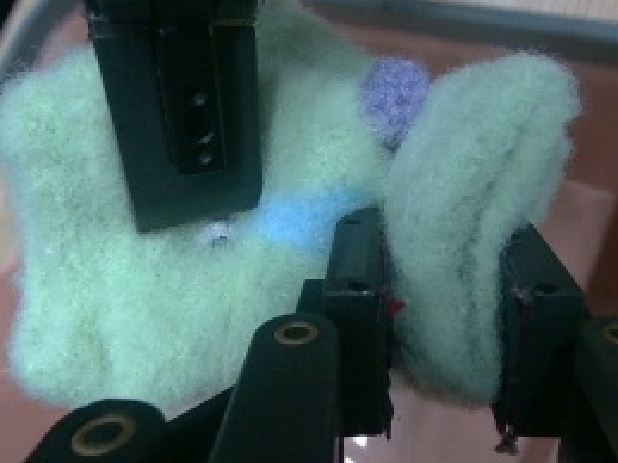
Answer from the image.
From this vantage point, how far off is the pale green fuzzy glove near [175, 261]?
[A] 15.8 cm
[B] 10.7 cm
B
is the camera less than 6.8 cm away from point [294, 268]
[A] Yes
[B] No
B
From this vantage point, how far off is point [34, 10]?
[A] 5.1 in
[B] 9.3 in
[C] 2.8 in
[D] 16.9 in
B
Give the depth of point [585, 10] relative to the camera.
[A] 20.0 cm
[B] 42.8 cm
A
